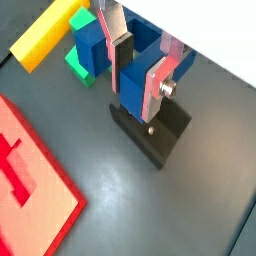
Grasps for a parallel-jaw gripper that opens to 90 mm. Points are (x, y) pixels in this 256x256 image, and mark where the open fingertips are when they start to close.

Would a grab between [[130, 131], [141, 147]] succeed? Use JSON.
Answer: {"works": false, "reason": "too_narrow"}

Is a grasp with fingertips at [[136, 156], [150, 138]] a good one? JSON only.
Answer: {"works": true}

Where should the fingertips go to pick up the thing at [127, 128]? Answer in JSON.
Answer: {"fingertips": [[130, 147], [141, 131]]}

